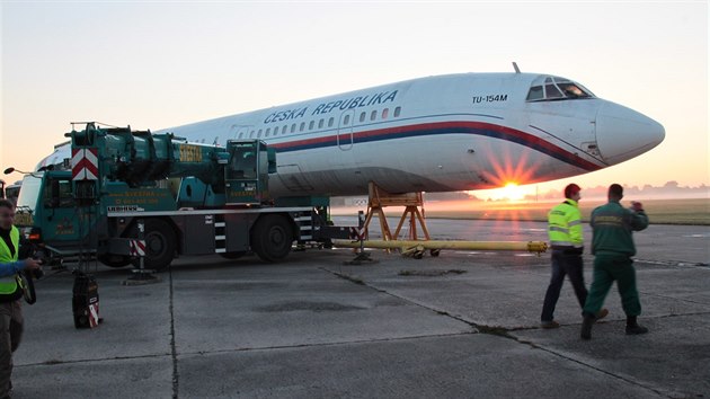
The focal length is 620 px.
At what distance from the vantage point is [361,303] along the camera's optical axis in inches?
382

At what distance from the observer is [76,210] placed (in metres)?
14.0

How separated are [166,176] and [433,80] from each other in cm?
747

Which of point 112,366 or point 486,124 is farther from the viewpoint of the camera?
point 486,124

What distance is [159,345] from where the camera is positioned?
721 cm

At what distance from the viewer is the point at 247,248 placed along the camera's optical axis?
16125 mm

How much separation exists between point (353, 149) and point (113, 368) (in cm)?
1187

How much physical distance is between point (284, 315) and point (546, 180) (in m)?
8.73

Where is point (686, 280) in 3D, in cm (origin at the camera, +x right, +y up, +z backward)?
(619, -150, -1166)

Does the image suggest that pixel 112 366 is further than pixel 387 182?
No

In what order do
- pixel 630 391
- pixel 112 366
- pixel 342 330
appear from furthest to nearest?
pixel 342 330 > pixel 112 366 > pixel 630 391

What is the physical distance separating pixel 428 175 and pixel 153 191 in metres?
6.94

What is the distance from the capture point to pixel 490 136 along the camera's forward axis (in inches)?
582

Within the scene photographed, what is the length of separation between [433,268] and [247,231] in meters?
4.98

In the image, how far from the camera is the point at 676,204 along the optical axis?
77.9 meters

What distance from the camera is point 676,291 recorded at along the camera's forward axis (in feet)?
34.1

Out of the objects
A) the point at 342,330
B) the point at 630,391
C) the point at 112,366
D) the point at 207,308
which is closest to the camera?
the point at 630,391

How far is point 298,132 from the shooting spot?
19.4 m

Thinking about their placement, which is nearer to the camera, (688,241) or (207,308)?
(207,308)

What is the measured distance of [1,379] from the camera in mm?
5246

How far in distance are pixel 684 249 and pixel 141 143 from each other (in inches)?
598

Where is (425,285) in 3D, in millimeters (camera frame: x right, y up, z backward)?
(1297, -1588, -11508)

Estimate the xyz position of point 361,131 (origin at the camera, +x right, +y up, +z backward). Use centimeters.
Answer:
(17, 189, -1733)
